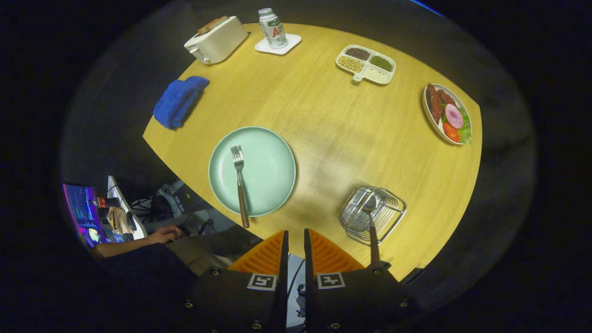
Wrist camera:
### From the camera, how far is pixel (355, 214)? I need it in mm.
~270 mm

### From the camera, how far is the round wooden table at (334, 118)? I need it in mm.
~340 mm

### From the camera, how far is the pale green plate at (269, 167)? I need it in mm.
~342 mm

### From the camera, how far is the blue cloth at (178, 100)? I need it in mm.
~352 mm

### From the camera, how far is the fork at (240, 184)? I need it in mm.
~327 mm

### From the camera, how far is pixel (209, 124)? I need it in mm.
~393 mm

